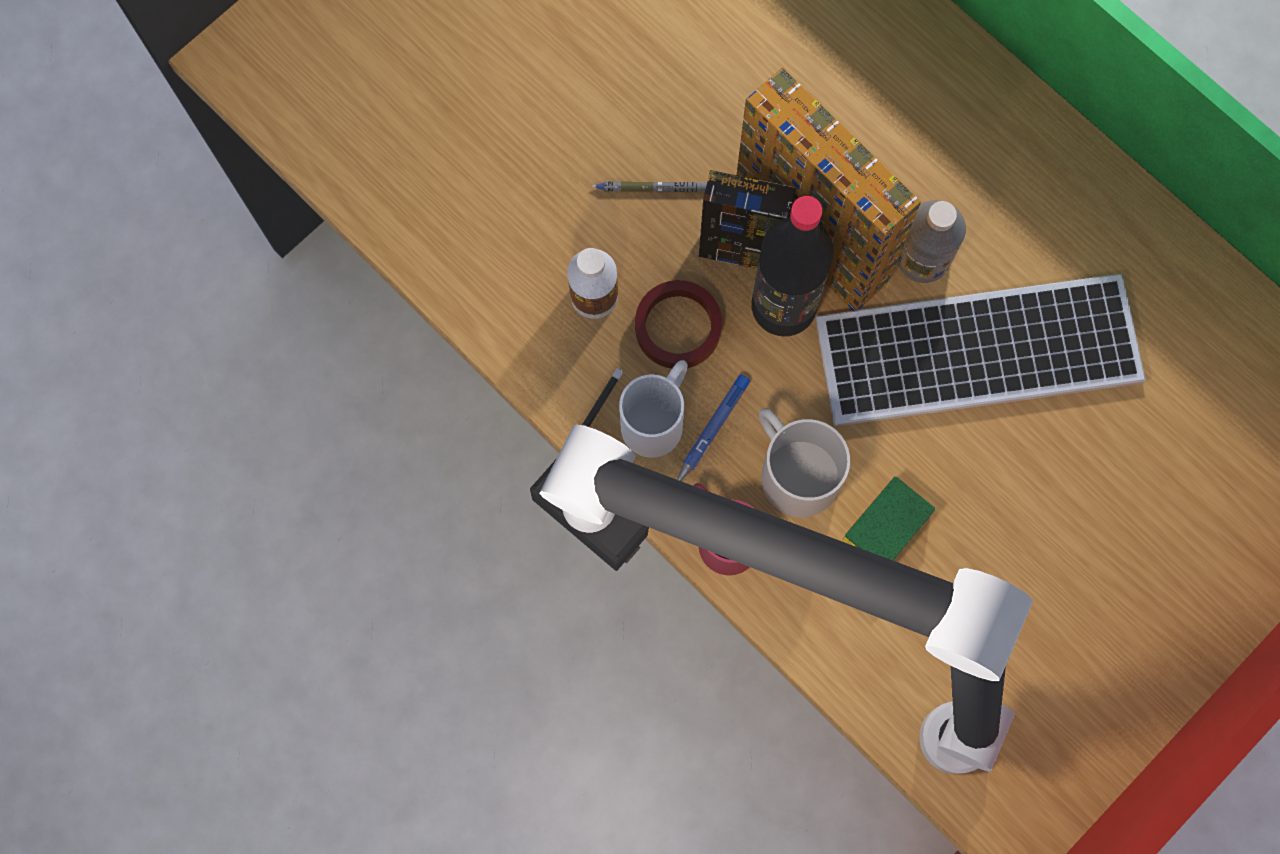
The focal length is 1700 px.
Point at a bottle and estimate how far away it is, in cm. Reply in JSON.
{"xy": [792, 270], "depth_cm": 176.1}
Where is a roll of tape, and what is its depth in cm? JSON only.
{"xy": [678, 291], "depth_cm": 195.2}
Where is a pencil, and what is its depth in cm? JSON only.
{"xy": [602, 398], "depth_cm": 193.2}
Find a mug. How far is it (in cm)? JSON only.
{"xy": [802, 465], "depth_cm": 191.6}
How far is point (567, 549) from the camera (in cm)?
259.4
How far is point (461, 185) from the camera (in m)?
2.005
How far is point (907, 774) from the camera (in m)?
1.837
